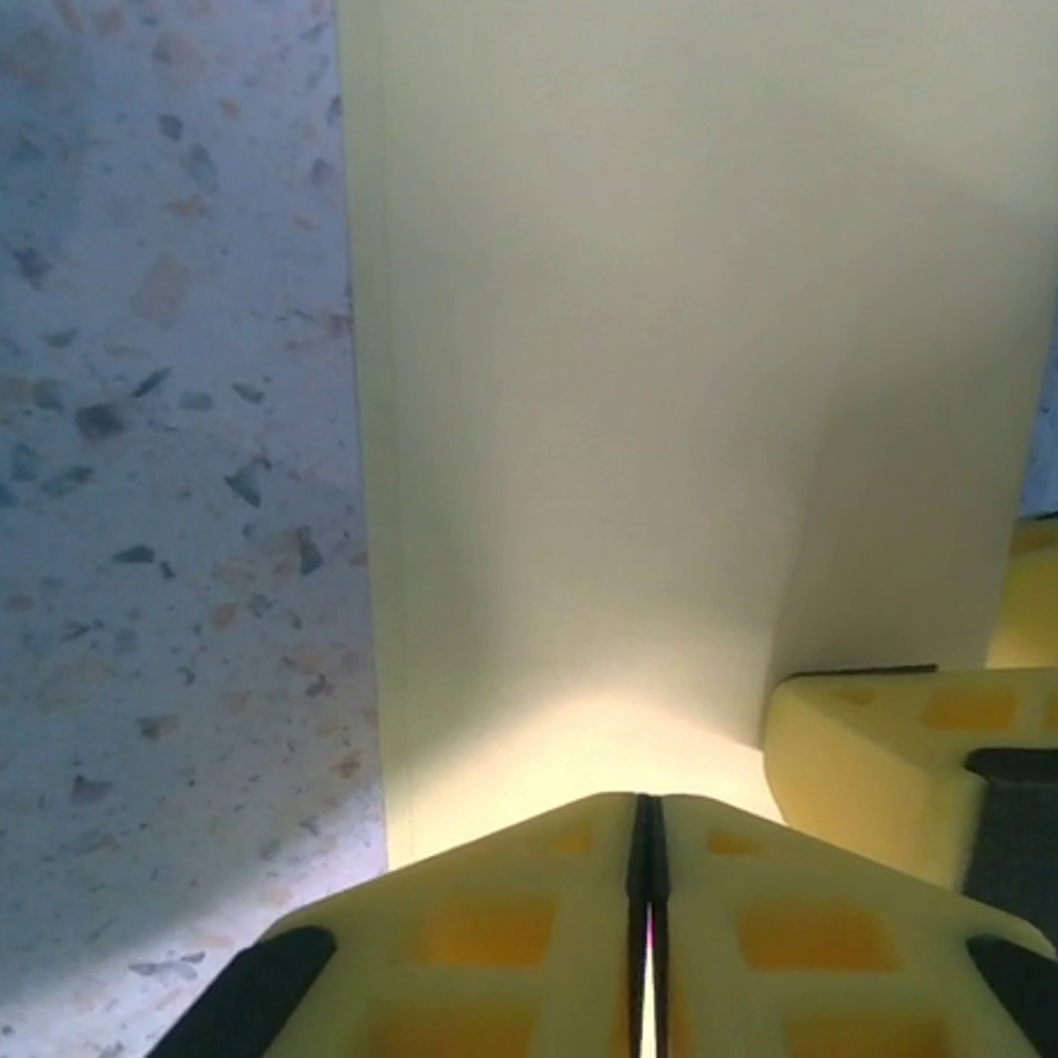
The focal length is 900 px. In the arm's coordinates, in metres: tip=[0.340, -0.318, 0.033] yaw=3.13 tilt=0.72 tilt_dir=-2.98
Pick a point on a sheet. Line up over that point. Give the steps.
Sheet: at (708, 370)
Going straight down, the gripper lands at: (539, 745)
Gap right in the picture ≈ 0.022 m
Gap up in the picture ≈ 0.043 m
Picture right, in the arm's axes = (cos(yaw), sin(yaw)) = (cos(3.13), sin(3.13)) = (-1.000, 0.012)
Picture up, in the arm's axes = (-sin(yaw), cos(yaw)) = (-0.012, -1.000)
Move = gap right × picture right + gap up × picture up = 0.022 × (-1.000, 0.012) + 0.043 × (-0.012, -1.000) = (-0.023, -0.043) m
Target = tip + move = (0.340, -0.318) + (-0.023, -0.043) = (0.317, -0.361) m
Length of the move = √((-0.023)² + (-0.043)²) = 0.049 m
Lined up to begin with (within 0.02 m)? 0.049 ≥ 0.02, so no
